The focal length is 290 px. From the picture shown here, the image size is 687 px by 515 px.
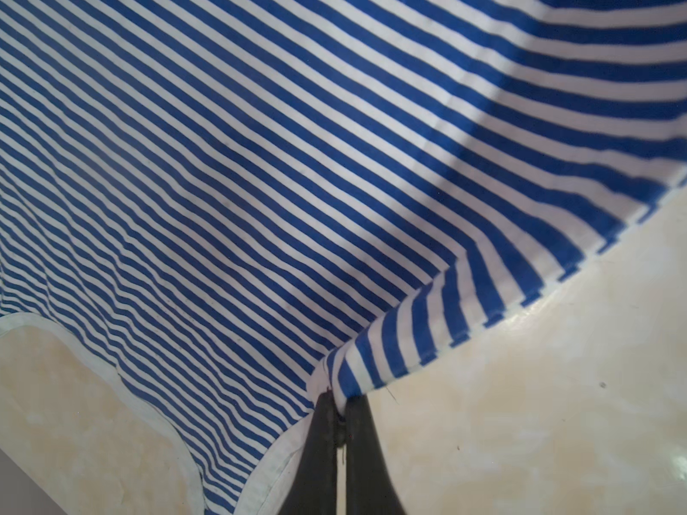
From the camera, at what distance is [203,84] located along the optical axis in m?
0.142

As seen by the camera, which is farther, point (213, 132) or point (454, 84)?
point (213, 132)

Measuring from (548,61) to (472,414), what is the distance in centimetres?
15.0

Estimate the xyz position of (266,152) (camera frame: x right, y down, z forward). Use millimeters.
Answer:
(-39, -50, 143)

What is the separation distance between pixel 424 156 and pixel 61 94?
21.4 centimetres

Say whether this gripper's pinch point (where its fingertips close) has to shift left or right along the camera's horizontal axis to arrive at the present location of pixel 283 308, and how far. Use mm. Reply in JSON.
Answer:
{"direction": "left", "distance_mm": 31}

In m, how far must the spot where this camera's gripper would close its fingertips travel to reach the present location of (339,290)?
0.066

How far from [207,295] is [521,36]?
0.190 m

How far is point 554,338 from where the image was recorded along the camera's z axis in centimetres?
13.5

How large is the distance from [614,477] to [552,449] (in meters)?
0.027

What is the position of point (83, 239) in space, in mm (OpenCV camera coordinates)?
(-176, -11, 191)

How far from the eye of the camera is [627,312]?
0.412 feet

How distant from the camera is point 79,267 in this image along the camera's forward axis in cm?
19.8

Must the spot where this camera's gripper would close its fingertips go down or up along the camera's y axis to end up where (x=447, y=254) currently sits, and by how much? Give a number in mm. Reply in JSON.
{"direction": "up", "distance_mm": 49}

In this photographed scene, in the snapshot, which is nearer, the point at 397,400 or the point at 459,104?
the point at 459,104

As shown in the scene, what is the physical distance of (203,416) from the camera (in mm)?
203

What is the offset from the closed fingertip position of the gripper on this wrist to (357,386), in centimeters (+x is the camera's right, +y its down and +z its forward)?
(0.8, -0.7, 0.4)

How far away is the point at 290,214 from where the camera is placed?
0.148 m

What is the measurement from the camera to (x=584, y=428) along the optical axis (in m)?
0.141

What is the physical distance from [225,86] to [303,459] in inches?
5.92

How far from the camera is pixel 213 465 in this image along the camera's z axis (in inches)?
8.32

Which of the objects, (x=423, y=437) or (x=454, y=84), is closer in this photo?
(x=454, y=84)

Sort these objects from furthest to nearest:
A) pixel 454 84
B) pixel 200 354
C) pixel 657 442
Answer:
pixel 200 354 → pixel 657 442 → pixel 454 84

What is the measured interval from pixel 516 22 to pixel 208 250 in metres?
0.173

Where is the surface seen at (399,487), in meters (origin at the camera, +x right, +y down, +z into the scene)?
(0.032, 0.126, 0.175)

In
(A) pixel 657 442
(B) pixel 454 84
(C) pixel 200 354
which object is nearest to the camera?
(B) pixel 454 84

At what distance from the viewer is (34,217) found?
0.197 metres
